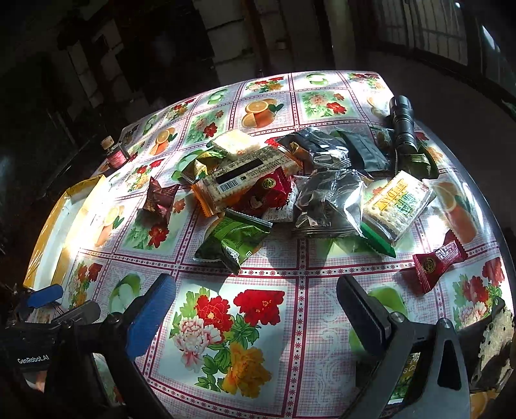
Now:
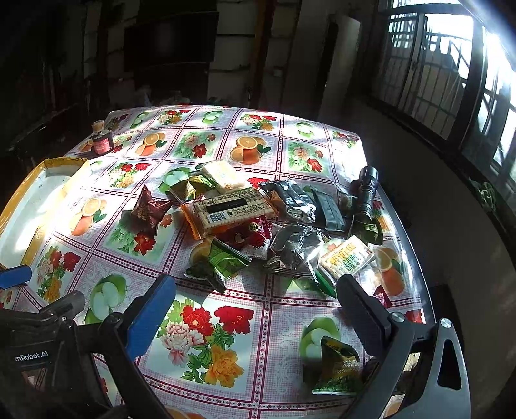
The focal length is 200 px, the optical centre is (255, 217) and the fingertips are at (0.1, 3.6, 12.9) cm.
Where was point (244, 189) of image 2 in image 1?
[259, 149]
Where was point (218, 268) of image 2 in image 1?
[229, 242]
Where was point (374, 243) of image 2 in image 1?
[429, 178]
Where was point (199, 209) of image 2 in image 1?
[208, 183]
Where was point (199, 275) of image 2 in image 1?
[209, 256]
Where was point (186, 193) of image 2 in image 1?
[195, 171]
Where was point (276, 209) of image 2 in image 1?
[300, 162]
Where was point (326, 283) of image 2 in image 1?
[379, 238]
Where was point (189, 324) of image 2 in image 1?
[204, 318]
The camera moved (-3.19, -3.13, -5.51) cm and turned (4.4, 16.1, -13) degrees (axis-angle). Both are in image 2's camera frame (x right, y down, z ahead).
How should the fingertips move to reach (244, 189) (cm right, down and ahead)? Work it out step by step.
Match in image 1: (259, 149)
Lens distortion: small
Corrected for the turn = (259, 149) rotated by (-4.4, -16.1, 13) degrees = (216, 161)
Disparity in x = 216 - 244 = -28 px
Pixels from centre = 216 - 255 = -39 px
Depth = (focal length * move right - pixels from centre * move ahead) / disparity = (200 * (-3.19) - (-39) * (-5.51)) / (-28) = (-638 - 214.89) / (-28) = -852.89 / (-28) = 30.5 cm
Right of the camera = (x - centre x) * depth / focal length = (244 - 255) * 30.5 / 200 = -1.7 cm
Down from the camera = (y - centre y) * depth / focal length = (189 - 217) * 30.5 / 200 = -4.3 cm
From the fingertips = (right, down, depth) - fingertips = (-1.7, -4.3, 30.5) - (0.1, 3.6, 12.9) = (-1.8, -7.9, 17.6) cm
Would the fingertips close on that exact spot? no
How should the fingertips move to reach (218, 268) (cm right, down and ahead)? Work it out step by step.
Match in image 1: (229, 242)
Lens distortion: small
Corrected for the turn = (229, 242) rotated by (-4.4, -16.1, 13) degrees = (160, 247)
Disparity in x = 160 - 218 = -58 px
Pixels from centre = 160 - 255 = -95 px
Depth = (focal length * move right - pixels from centre * move ahead) / disparity = (200 * (-3.19) - (-95) * (-5.51)) / (-58) = (-638 - 523.45) / (-58) = -1161.45 / (-58) = 20.0 cm
Right of the camera = (x - centre x) * depth / focal length = (218 - 255) * 20.0 / 200 = -3.7 cm
Down from the camera = (y - centre y) * depth / focal length = (268 - 217) * 20.0 / 200 = 5.1 cm
From the fingertips = (right, down, depth) - fingertips = (-3.7, 5.1, 20.0) - (0.1, 3.6, 12.9) = (-3.8, 1.5, 7.1) cm
Would the fingertips close on that exact spot? no
